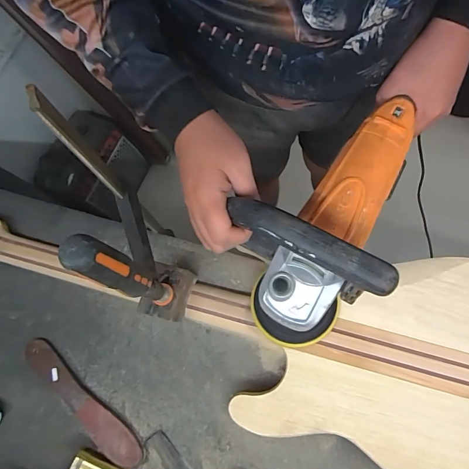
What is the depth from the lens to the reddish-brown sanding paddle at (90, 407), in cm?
47.5
